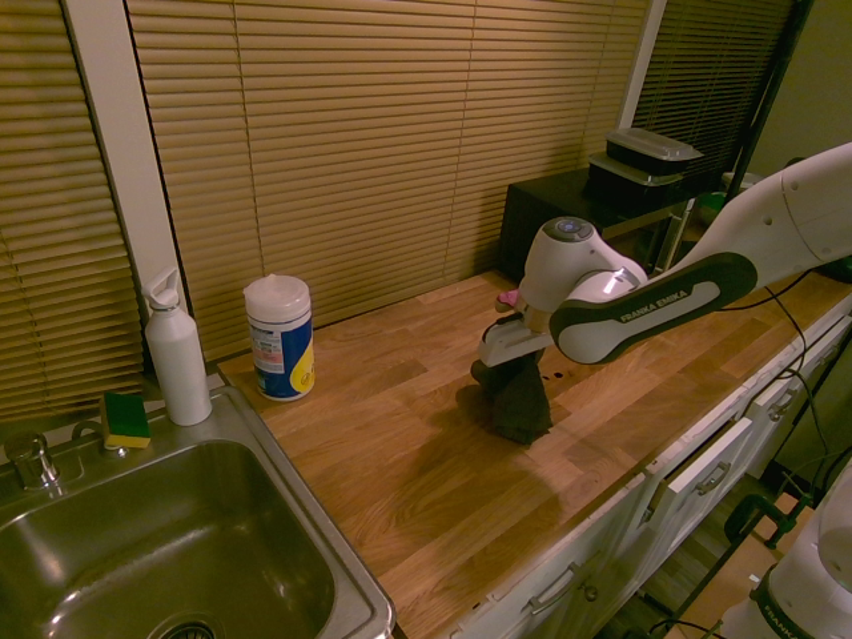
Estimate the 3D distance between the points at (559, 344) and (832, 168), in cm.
34.1
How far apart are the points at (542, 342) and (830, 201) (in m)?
0.463
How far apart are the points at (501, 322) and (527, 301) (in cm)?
5.3
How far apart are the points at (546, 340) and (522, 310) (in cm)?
9.8
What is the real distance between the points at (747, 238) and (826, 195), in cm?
7.5
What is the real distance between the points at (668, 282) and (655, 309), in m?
0.037
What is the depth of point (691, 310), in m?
0.602
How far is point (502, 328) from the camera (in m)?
0.842
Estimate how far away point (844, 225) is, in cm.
50.9
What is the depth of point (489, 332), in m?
0.836
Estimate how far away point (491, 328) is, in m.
0.832
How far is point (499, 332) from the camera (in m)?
0.839
